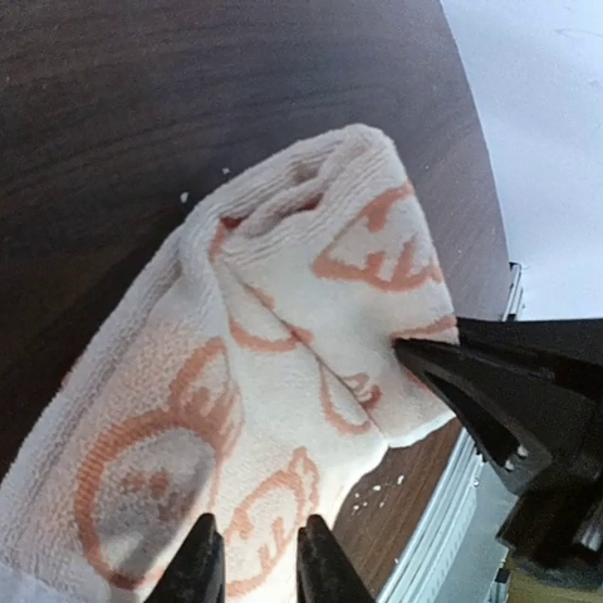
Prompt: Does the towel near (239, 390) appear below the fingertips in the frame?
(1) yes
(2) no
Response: 2

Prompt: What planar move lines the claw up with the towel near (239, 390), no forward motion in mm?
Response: 7 mm to the left, 13 mm up

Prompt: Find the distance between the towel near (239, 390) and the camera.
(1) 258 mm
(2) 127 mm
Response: 2

